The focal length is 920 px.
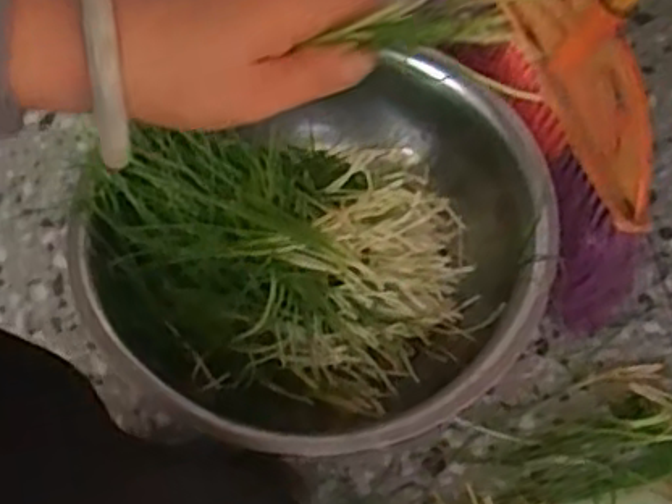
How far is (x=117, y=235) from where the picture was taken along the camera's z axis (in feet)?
2.143

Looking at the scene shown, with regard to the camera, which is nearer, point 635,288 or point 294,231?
point 294,231

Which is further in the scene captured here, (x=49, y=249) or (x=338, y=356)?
(x=49, y=249)

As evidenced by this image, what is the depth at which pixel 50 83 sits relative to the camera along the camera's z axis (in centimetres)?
31.3

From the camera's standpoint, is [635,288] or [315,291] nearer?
[315,291]

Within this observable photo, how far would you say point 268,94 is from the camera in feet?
1.117

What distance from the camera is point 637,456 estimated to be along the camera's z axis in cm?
67.6

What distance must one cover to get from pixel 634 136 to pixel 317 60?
1.261 feet

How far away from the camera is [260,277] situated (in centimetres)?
65.2

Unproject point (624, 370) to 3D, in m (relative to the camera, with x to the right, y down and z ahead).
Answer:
(0.218, 0.090, 0.709)

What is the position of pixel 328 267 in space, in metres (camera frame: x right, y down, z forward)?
(-0.005, 0.011, 0.646)

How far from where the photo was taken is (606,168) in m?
0.675

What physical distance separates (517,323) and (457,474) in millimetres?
132

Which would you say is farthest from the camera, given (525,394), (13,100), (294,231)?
(525,394)

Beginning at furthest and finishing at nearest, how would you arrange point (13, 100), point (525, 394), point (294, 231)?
point (525, 394), point (294, 231), point (13, 100)

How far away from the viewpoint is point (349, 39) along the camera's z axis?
346 millimetres

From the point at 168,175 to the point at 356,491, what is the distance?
0.270m

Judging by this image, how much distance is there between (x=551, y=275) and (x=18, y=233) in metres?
0.439

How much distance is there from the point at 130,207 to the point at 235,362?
140 millimetres

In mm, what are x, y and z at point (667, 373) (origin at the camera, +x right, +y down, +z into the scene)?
(250, 92, 707)

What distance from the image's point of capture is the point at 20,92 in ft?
1.026

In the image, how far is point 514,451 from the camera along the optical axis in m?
0.683

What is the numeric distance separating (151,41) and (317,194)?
35.9 centimetres
